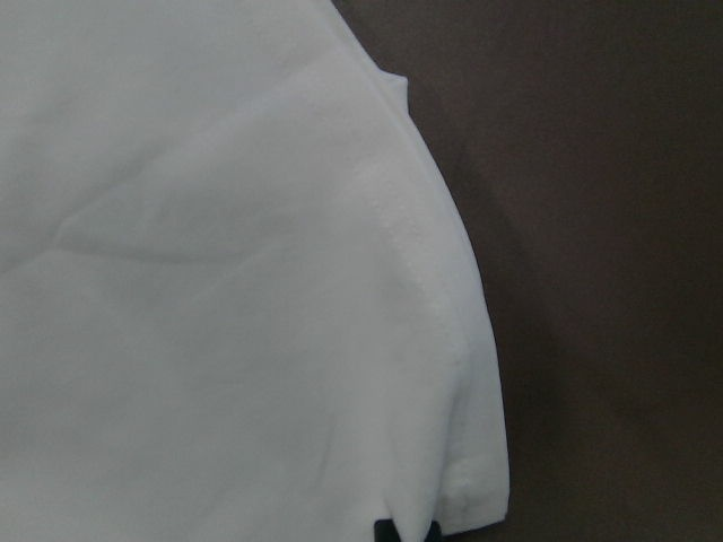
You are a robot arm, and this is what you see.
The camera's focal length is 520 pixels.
### The point at x=468, y=366 — depth?
(1) 0.034 meters (2) 0.089 meters (3) 0.055 meters (4) 0.145 meters
(4) 0.145 meters

### I want to know how far the point at x=219, y=297 is from the point at x=285, y=355.
(1) 0.049 meters (2) 0.028 meters (3) 0.088 meters (4) 0.156 meters
(2) 0.028 meters

### 0.37 meters — is the point at x=672, y=416 closer than that to the camera?
(1) Yes (2) No
(1) Yes

